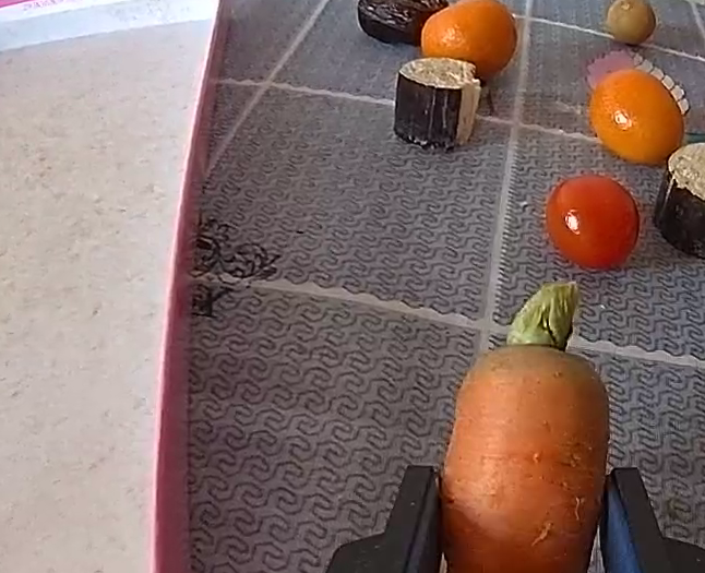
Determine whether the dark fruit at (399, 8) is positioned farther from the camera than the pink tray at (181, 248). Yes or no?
Yes
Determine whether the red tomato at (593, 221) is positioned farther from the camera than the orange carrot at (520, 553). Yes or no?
Yes
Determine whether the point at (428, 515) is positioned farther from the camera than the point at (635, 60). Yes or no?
No
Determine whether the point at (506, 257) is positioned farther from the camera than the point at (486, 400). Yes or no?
Yes
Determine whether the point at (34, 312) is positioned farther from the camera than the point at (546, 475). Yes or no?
Yes
